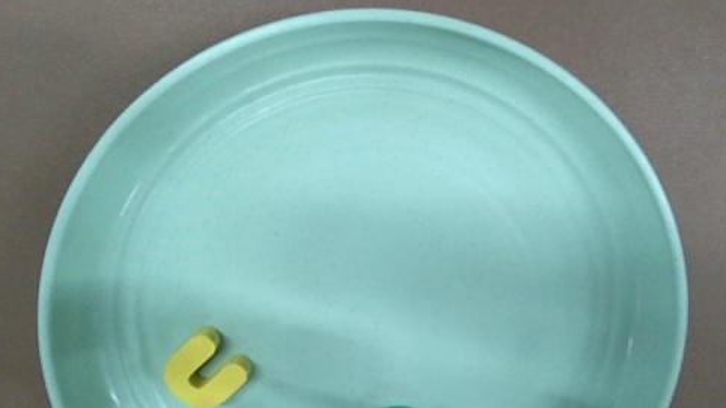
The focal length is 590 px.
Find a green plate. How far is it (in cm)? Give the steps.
Location: (366, 104)
Edges: (38, 304), (687, 304)
Size in pixels = 687 - 38 = 649 px
Real size ≈ 19.4 cm
Depth = focal length · real size / size in pixels = 590 · 19.4 / 649 = 17.6 cm
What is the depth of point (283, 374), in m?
0.202
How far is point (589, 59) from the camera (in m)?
0.189
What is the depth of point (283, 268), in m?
0.193
